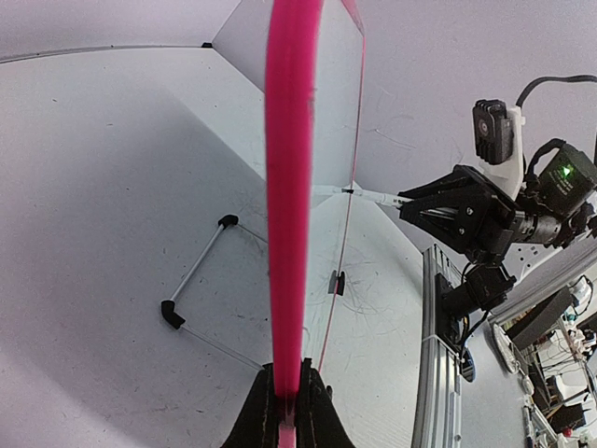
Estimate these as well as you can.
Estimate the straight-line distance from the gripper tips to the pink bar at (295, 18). Close to 9.7 centimetres.
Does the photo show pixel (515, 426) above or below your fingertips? Pixel (515, 426) appears below the fingertips in the photo.
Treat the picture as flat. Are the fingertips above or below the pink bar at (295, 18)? The fingertips appear below the pink bar at (295, 18) in the picture.
